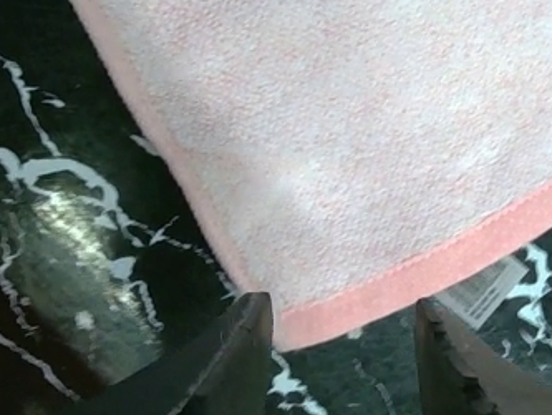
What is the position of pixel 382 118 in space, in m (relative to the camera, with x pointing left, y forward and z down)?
(-0.033, 0.201, -0.028)

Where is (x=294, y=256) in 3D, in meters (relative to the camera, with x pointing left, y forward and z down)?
(-0.006, 0.207, 0.016)

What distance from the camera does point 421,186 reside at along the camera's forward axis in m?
0.207

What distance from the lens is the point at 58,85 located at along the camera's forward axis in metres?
0.194

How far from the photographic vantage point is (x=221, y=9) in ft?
0.621

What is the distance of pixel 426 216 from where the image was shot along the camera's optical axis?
0.208 meters

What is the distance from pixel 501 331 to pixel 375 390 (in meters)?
0.054

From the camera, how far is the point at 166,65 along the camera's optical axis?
19.0 centimetres

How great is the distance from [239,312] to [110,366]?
0.103 meters

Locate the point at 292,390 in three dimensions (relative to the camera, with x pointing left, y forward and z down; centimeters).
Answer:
(-0.6, 23.0, 6.6)

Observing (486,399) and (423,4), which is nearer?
(486,399)

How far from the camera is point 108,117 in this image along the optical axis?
198 mm

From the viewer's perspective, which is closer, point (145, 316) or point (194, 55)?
point (194, 55)

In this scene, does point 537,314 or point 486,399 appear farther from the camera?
point 537,314

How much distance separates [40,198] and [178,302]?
0.173 ft

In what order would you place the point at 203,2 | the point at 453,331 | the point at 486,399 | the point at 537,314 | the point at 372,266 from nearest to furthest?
the point at 486,399 → the point at 453,331 → the point at 203,2 → the point at 372,266 → the point at 537,314

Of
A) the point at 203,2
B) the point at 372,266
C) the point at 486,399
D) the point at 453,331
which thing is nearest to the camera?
the point at 486,399

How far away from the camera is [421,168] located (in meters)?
0.206

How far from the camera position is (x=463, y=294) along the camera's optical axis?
232 millimetres

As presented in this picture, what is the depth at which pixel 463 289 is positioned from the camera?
23.1cm

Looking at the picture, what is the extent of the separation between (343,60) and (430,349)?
10.3 cm

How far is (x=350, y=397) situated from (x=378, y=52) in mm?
123
